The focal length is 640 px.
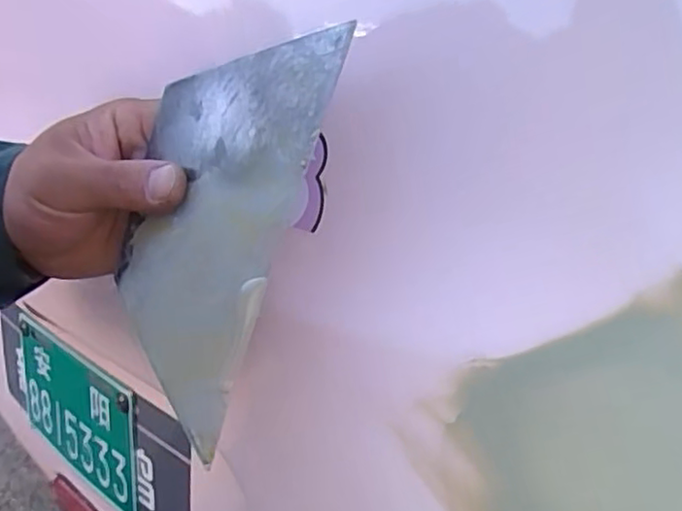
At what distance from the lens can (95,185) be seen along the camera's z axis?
0.933ft

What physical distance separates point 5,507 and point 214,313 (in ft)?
3.201

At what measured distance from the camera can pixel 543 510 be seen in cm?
24.9

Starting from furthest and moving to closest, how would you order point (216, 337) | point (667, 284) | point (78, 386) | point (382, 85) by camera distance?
point (78, 386)
point (382, 85)
point (216, 337)
point (667, 284)

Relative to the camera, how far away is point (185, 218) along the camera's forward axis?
0.937 feet

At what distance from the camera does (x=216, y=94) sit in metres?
0.279

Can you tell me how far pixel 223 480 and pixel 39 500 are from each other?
86.8 cm

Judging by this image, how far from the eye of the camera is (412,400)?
26.9cm

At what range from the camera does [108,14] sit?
122.0cm

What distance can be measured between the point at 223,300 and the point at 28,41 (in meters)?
1.296

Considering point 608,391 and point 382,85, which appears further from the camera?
point 382,85

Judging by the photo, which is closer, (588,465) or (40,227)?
(588,465)

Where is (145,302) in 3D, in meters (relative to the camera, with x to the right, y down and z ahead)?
(-0.091, 0.022, 0.296)

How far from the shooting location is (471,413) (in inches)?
10.12

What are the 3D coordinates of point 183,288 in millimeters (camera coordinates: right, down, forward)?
(-69, 14, 278)

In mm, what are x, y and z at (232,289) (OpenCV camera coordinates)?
(-44, 13, 256)

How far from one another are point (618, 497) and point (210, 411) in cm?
16.1

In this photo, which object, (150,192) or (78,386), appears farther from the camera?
(78,386)

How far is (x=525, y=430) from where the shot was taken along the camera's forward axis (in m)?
0.249

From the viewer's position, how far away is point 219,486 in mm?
382

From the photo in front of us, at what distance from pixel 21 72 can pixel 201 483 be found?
1.253 m

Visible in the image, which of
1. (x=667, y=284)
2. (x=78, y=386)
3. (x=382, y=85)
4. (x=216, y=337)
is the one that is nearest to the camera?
(x=667, y=284)

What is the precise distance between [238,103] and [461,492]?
7.39 inches
